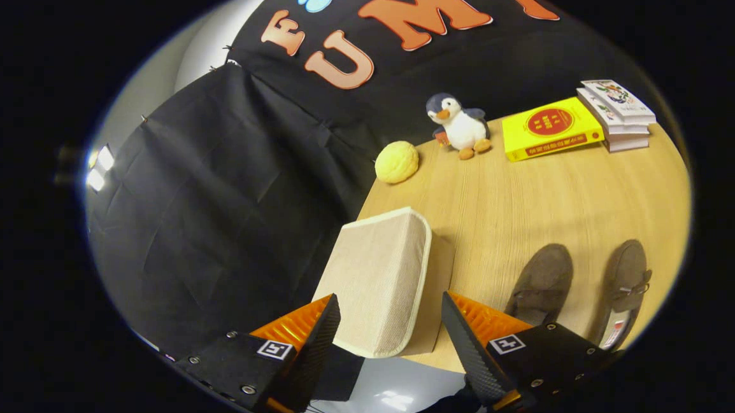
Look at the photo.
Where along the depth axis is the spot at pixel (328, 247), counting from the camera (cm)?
117.4cm
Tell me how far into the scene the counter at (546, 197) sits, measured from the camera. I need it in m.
0.300m
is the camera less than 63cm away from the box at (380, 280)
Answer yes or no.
Yes
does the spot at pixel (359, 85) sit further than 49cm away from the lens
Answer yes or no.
Yes
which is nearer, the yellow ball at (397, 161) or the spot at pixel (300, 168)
The yellow ball at (397, 161)
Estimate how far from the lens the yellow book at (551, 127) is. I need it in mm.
314mm
